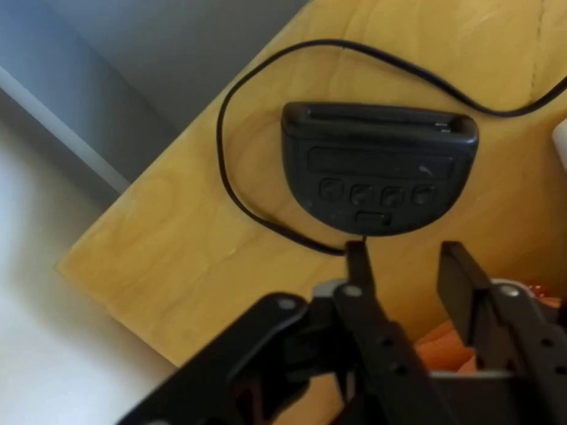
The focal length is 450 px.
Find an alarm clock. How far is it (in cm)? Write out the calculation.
Location: (379, 169)
Edge pixels: (283, 164), (468, 176)
Size in the image = sqrt((468 - 283)^2 + (176 - 164)^2) = 185 px
Physical size ≈ 9.2 cm
Depth = focal length * physical size / size in the image = 450 * 9.2 / 185 = 22.4 cm
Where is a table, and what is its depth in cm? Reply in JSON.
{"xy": [180, 246], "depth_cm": 27.7}
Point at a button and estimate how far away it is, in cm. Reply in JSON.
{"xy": [391, 196], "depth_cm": 22.3}
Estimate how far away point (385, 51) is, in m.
0.23
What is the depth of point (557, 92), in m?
0.24
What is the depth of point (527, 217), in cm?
26.9
